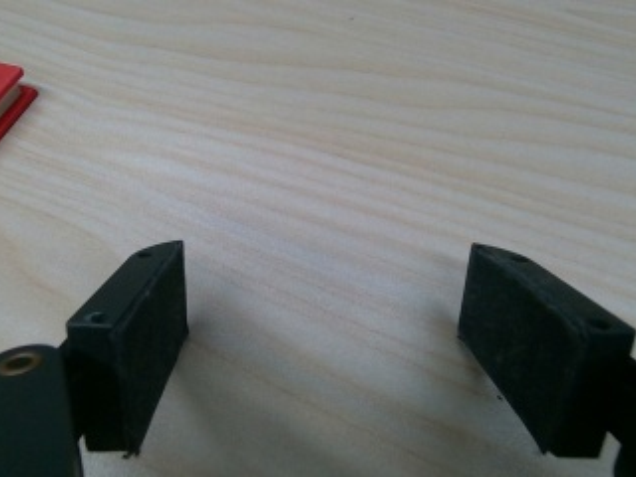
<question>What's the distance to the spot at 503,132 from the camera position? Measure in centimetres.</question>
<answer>about 14.4 cm</answer>
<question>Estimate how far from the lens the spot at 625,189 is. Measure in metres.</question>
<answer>about 0.135 m</answer>
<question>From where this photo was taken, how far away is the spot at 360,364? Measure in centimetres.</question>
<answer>about 10.2 cm</answer>
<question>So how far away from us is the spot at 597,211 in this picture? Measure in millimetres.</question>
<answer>about 130 mm</answer>
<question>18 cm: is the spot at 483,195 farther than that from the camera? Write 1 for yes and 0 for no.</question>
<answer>0</answer>
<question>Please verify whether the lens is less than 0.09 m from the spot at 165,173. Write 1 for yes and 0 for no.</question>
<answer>0</answer>
